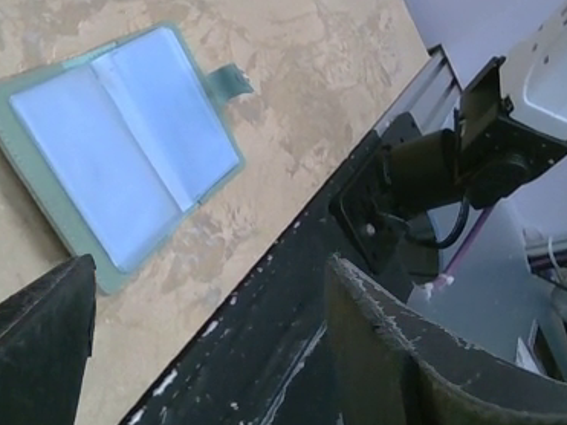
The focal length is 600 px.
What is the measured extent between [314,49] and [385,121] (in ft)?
0.383

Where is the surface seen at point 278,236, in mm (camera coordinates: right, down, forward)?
(-4, 16, 408)

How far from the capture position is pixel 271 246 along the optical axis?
0.398 meters

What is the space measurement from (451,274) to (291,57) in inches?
10.13

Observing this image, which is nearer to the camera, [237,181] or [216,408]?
[216,408]

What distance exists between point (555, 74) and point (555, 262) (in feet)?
1.546

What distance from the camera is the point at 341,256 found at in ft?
1.478

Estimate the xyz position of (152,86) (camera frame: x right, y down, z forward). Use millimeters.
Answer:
(-74, -71, 327)

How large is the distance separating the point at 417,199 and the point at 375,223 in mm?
47

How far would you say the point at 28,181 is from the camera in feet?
0.797

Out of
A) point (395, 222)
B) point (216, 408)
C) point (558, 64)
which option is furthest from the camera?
point (395, 222)

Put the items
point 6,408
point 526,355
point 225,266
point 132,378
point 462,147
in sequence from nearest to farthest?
point 6,408 < point 132,378 < point 225,266 < point 462,147 < point 526,355

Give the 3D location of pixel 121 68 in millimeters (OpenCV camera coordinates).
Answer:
(-87, -78, 311)

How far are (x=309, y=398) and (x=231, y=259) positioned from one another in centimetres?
9.9

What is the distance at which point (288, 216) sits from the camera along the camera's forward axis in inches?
16.44

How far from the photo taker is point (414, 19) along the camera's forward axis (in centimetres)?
74.3

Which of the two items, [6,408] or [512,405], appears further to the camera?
[6,408]

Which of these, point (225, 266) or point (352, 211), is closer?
point (225, 266)

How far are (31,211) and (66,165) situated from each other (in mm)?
26

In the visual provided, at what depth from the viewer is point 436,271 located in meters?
0.554

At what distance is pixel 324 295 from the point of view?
42.0cm

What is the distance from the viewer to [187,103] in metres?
0.347

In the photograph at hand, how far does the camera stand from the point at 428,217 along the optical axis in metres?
0.550
